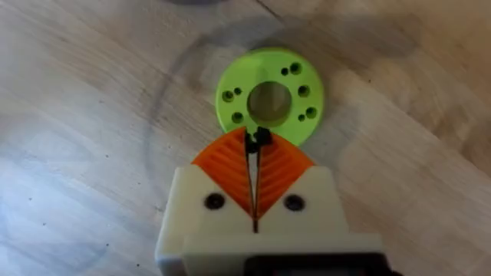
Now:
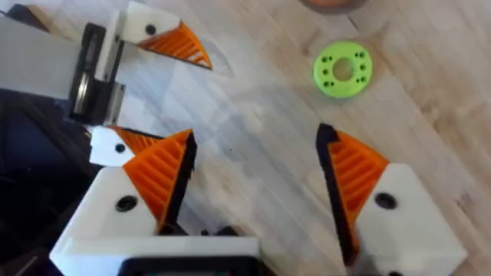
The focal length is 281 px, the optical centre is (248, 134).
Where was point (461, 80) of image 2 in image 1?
out of view
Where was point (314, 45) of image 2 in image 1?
[207, 69]
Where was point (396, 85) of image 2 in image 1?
[377, 99]
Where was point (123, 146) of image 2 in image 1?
out of view
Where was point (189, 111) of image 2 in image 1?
[47, 226]
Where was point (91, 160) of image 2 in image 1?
out of view
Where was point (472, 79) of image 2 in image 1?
out of view
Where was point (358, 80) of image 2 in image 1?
[303, 116]
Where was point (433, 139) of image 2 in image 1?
[466, 173]
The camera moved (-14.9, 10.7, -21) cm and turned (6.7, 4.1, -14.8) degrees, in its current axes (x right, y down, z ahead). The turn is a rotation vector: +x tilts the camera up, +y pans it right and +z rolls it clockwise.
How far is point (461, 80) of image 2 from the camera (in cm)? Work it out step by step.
In image 1: out of view, so can't triangulate
Estimated depth ≈ 46.3 cm
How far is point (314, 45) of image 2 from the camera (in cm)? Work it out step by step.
In image 1: (207, 69)
Lens distortion: small
Without the rotation = (207, 69) rotated by (-6.7, -4.1, 14.8) degrees = (201, 91)
Shift in x = 201 − 314 = -113 px
Pixels from centre = 201 − 248 = -47 px
Depth = (focal length × move right − pixels from centre × move ahead) ÷ shift = (281 × (-14.9) − (-47) × (-21)) ÷ (-113) = (-4186.9 − 987) ÷ (-113) = -5173.9 ÷ (-113) = 45.8 cm
